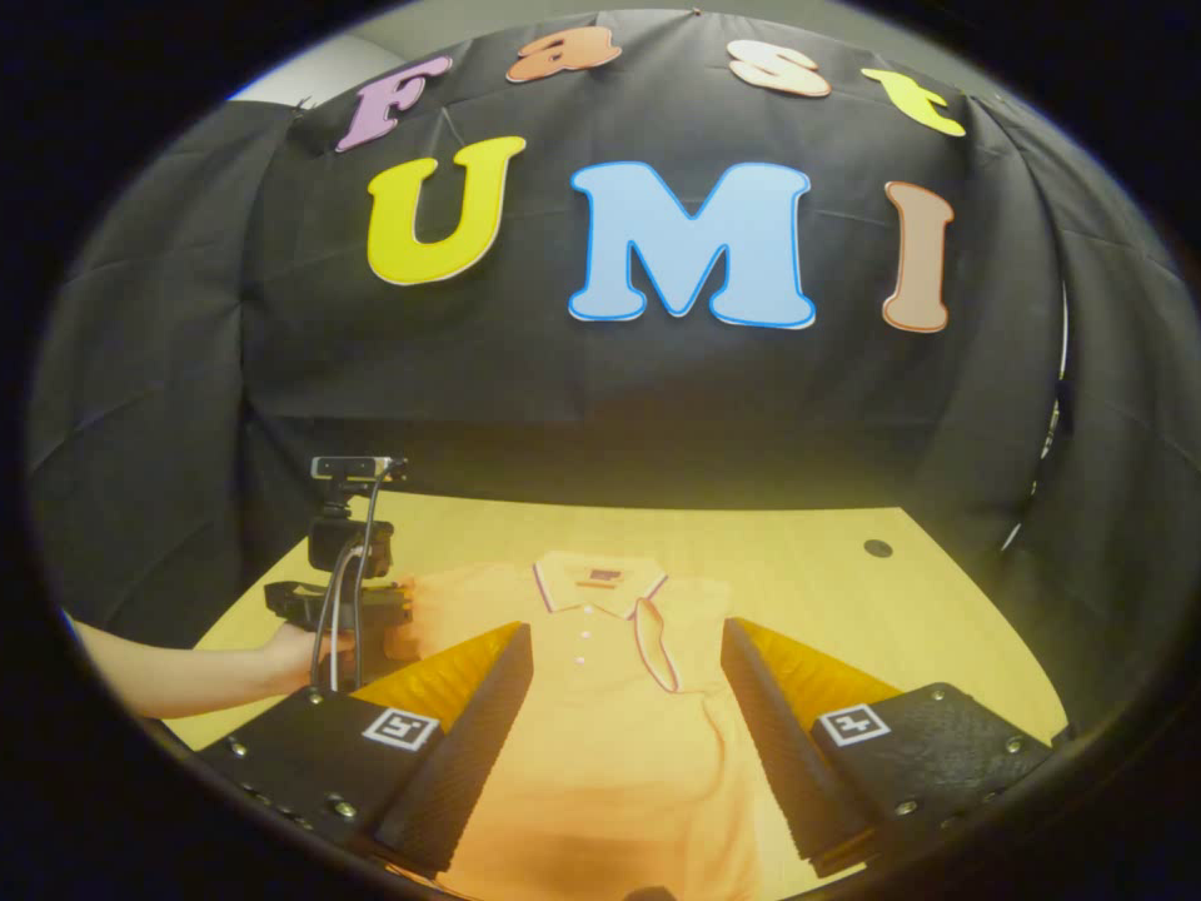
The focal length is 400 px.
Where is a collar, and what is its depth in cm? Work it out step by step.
Location: (593, 580)
Opposite edges: (537, 580), (657, 590)
Size in pixels = √((657 − 537)² + (590 − 580)²) = 120 px
Physical size ≈ 15.2 cm
Distance = focal length × physical size / size in pixels = 400 × 15.2 / 120 = 50.7 cm
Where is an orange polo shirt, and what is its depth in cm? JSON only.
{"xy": [593, 758], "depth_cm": 25.8}
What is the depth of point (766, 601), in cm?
45.9
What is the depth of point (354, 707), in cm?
6.2
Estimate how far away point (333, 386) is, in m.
0.60
